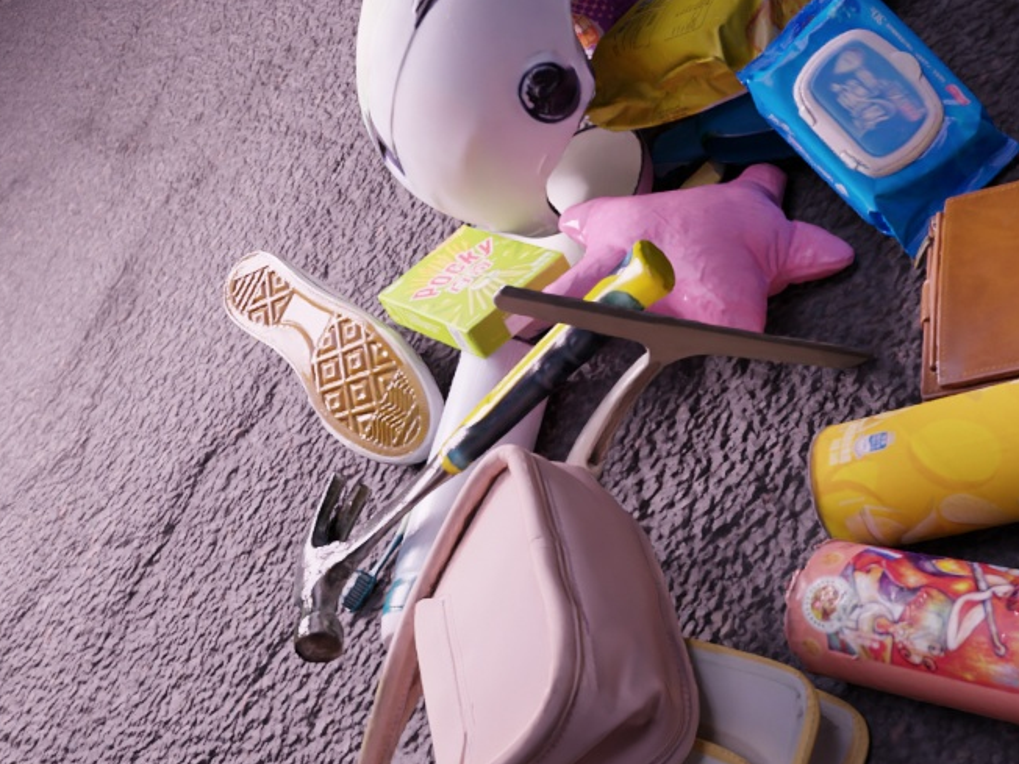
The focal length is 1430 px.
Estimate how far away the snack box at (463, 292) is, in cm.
98.1
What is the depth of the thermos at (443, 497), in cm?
92.7
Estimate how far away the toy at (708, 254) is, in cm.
88.1
